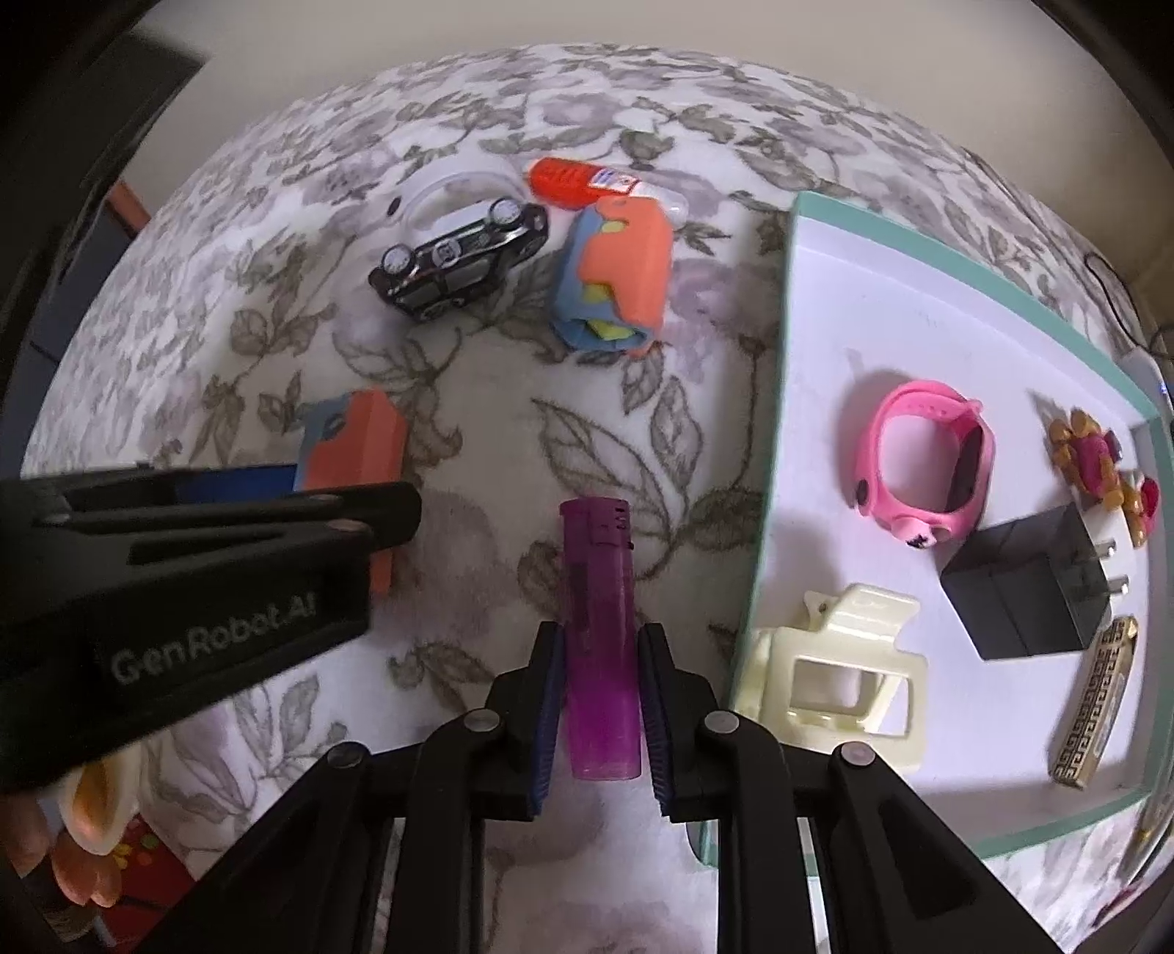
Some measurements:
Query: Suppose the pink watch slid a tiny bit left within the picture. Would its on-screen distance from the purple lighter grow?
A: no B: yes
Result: A
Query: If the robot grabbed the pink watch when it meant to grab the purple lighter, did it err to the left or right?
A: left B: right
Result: B
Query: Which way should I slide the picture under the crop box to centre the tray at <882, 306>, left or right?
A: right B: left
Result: B
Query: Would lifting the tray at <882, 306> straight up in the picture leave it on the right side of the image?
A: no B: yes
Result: B
